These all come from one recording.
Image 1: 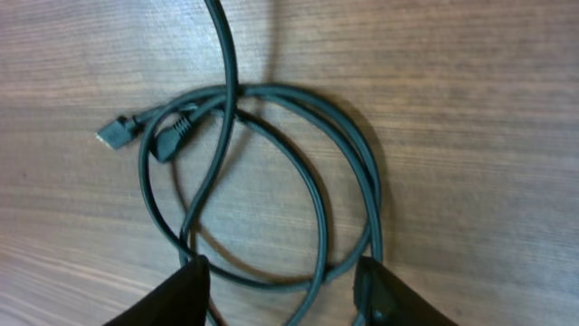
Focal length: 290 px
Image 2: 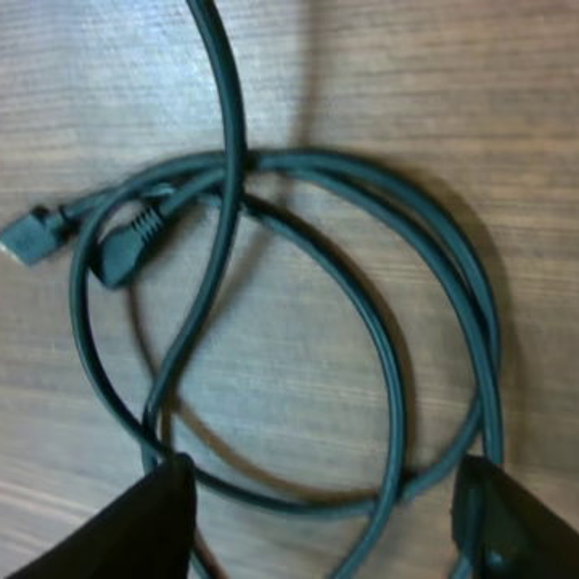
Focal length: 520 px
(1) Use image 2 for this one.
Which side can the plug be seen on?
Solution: Left
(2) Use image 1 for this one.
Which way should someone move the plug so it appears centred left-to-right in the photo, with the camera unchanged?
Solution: Right
